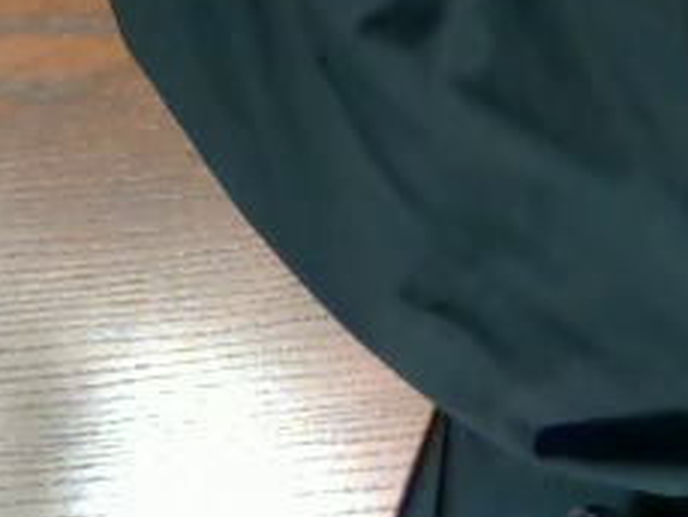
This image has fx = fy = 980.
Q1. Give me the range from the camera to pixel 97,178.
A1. 28.7 centimeters.

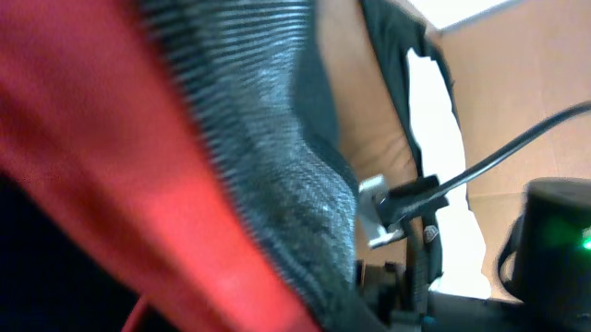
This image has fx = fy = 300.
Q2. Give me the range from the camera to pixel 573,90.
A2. 60.5 centimeters.

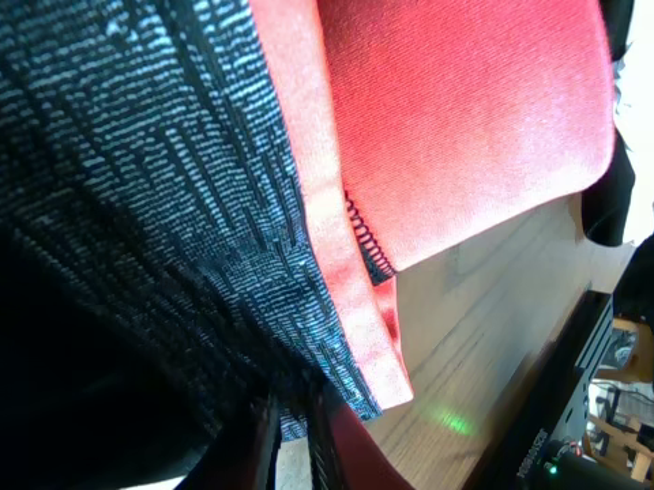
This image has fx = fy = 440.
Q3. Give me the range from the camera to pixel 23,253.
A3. 6.8 centimeters.

